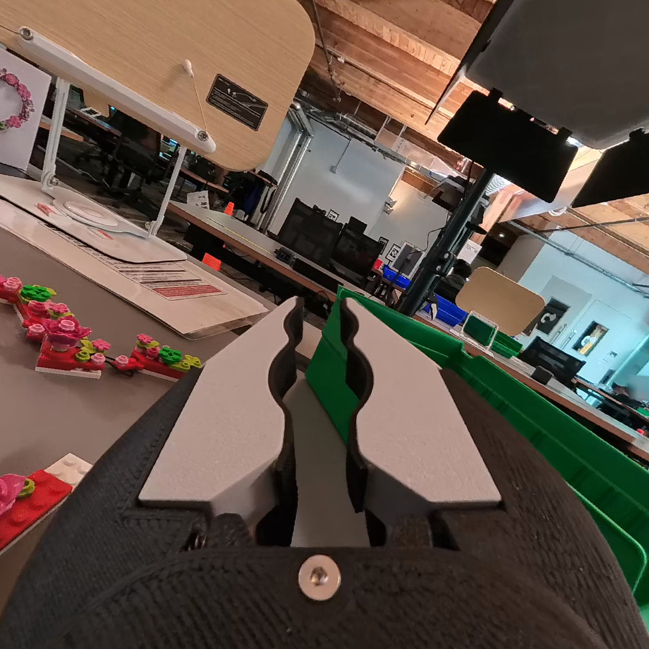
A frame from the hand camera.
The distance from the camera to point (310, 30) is 0.482 m.
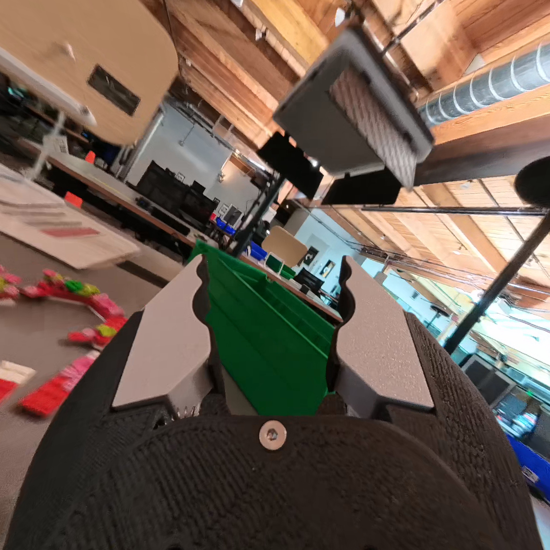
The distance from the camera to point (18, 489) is 0.108 m.
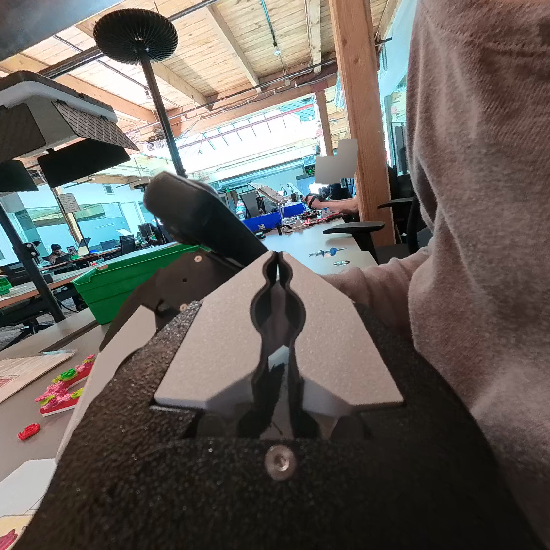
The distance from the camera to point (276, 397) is 0.222 m.
